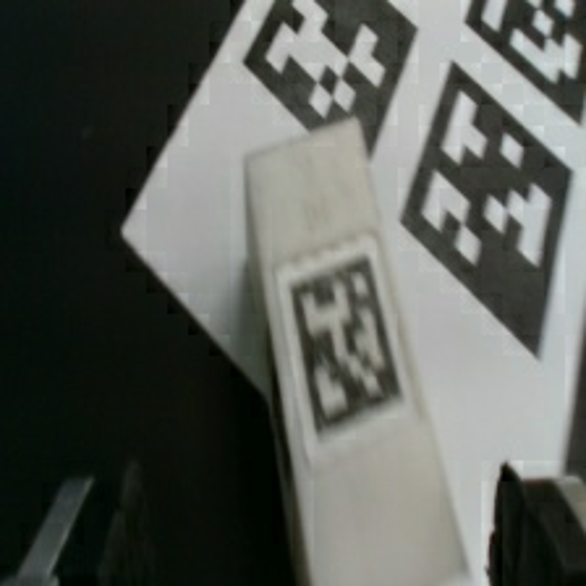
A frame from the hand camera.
Comparing how far pixel (346, 45) and pixel (6, 435) are from the camera, the farther is pixel (346, 45).
The estimated distance from pixel (398, 498) to pixel (6, 435) is 0.100 m.
Pixel (548, 119) has a depth from the camera of 0.152 m.
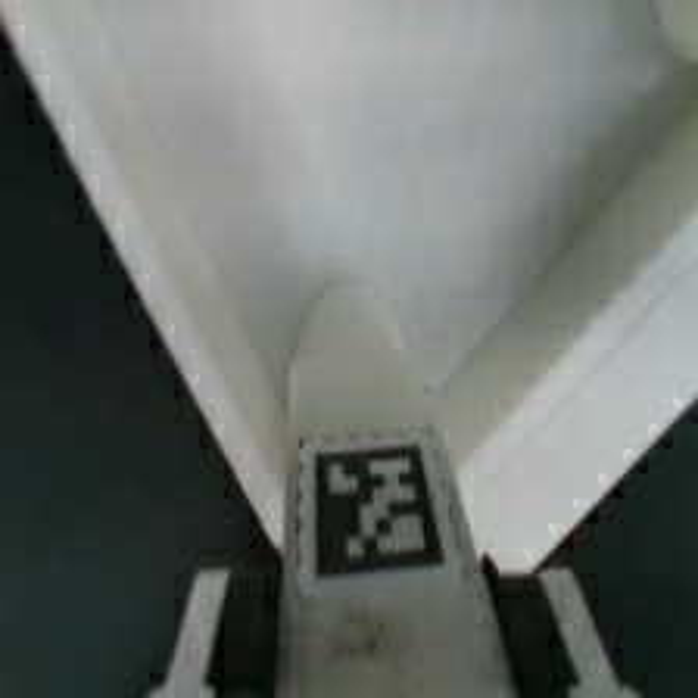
Comparing how far pixel (674, 472) and pixel (176, 132) are from the camera, the farther is pixel (674, 472).
The estimated distance from pixel (674, 472) to pixel (415, 213) is 0.100 m.
Pixel (101, 57) has a depth from the camera of 0.116 m.
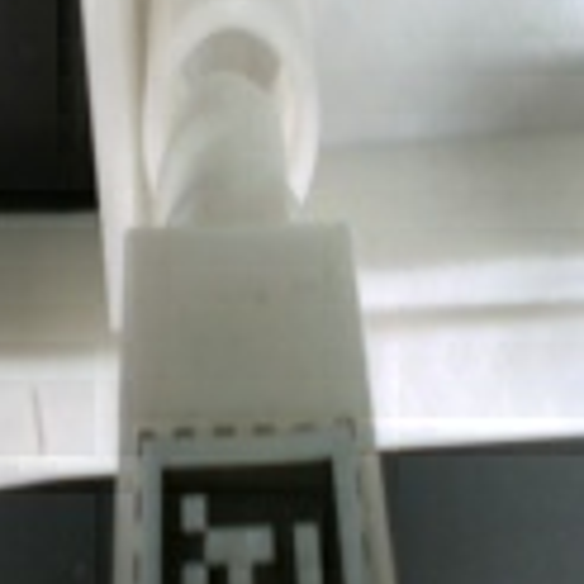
Comparing how far pixel (59, 35) and pixel (500, 448) are from the camera, the farther is pixel (500, 448).
The estimated distance from pixel (59, 35) to pixel (363, 244) is 0.070 m.
Pixel (553, 73) has a depth from the camera of 0.176 m.
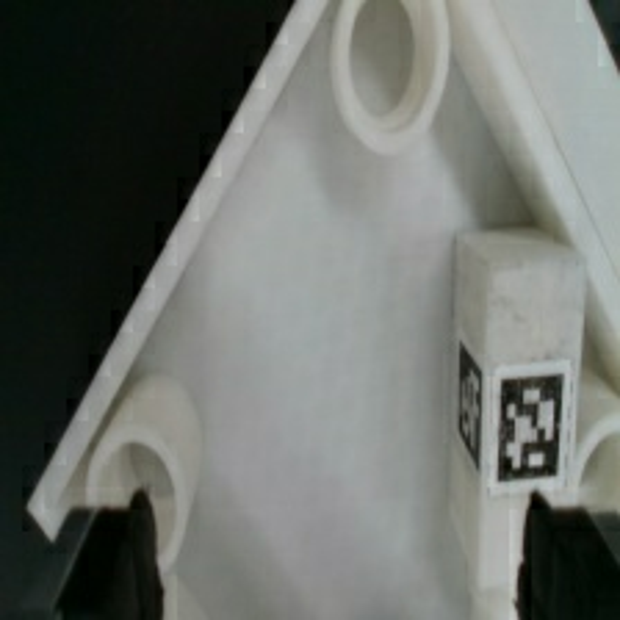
The estimated distance from pixel (172, 206) to pixel (447, 303) is 0.104 m.
Pixel (447, 303) has a depth from the camera of 0.167 m.
